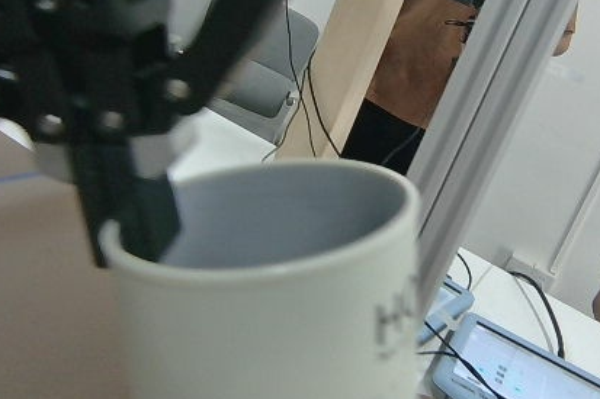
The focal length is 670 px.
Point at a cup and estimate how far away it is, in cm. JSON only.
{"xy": [268, 328], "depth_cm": 13.6}
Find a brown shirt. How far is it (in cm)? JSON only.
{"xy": [423, 48], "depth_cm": 156.5}
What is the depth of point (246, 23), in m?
0.149
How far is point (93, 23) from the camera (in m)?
0.150
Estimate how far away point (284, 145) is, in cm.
131.7
